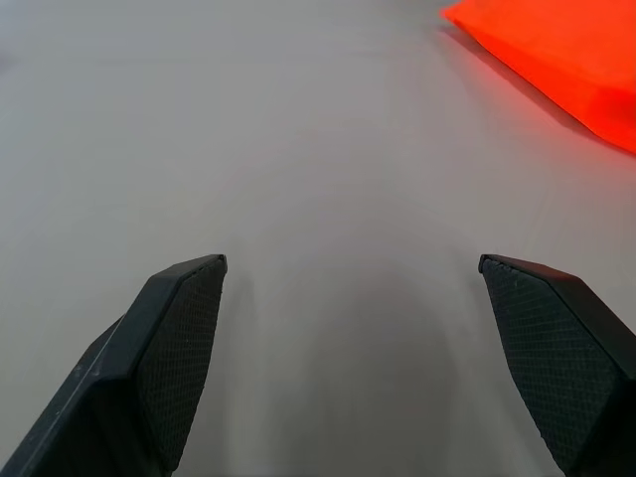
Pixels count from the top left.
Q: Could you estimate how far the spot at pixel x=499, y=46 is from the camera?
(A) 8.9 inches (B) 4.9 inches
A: (A) 8.9 inches
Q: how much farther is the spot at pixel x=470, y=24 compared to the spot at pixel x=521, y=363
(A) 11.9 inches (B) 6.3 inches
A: (B) 6.3 inches
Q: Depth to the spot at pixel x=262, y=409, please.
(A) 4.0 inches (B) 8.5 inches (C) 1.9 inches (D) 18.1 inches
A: (A) 4.0 inches
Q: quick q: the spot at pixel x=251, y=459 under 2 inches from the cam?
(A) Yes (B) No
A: (B) No
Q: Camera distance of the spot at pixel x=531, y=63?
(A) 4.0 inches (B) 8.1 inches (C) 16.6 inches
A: (B) 8.1 inches
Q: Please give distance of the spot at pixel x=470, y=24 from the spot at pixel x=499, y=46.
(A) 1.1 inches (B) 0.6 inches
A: (A) 1.1 inches
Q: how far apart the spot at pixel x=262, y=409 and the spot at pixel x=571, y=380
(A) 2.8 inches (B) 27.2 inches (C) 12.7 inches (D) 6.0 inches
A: (A) 2.8 inches
